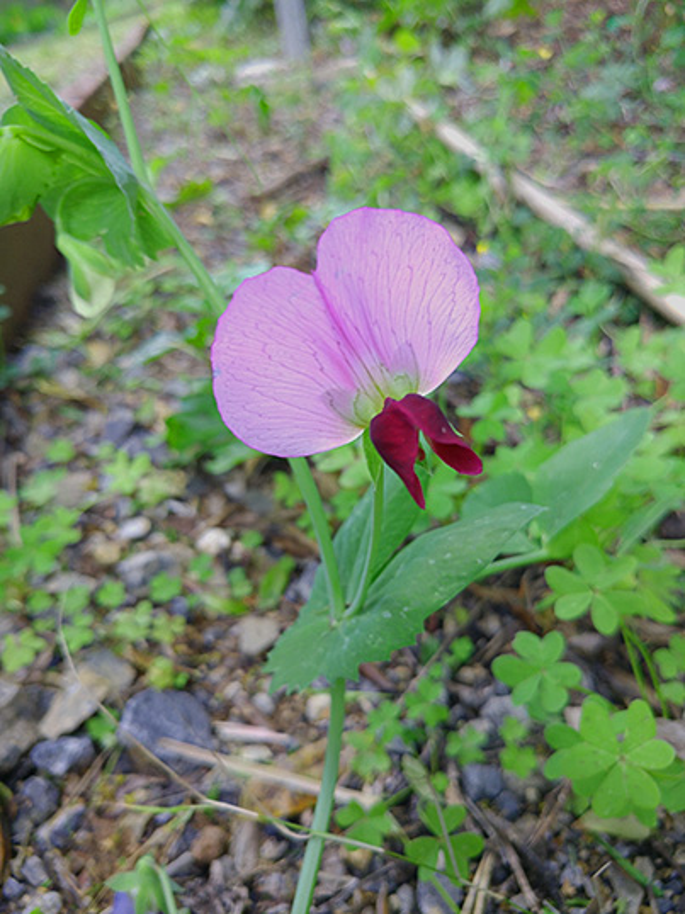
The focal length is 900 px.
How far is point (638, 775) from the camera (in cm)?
11.1
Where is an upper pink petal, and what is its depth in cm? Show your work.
Location: (283, 367)
Opposite edges: (264, 274), (301, 456)
Size in the image = √((301 - 264)² + (456 - 274)²) = 186 px
Actual size ≈ 1.8 cm
Depth = focal length × actual size / size in the image = 900 × 1.8 / 186 = 8.7 cm
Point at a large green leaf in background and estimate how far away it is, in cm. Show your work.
Location: (393, 600)
Opposite edges: (274, 685), (536, 505)
Size in the image = √((536 - 274)² + (685 - 505)²) = 318 px
Actual size ≈ 3.8 cm
Depth = focal length × actual size / size in the image = 900 × 3.8 / 318 = 10.8 cm
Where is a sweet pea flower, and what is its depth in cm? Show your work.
Location: (354, 345)
Opposite edges: (232, 430), (466, 260)
Size in the image = √((466 - 232)² + (430 - 260)²) = 289 px
Actual size ≈ 2.8 cm
Depth = focal length × actual size / size in the image = 900 × 2.8 / 289 = 8.7 cm
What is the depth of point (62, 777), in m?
0.14
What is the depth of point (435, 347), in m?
0.09
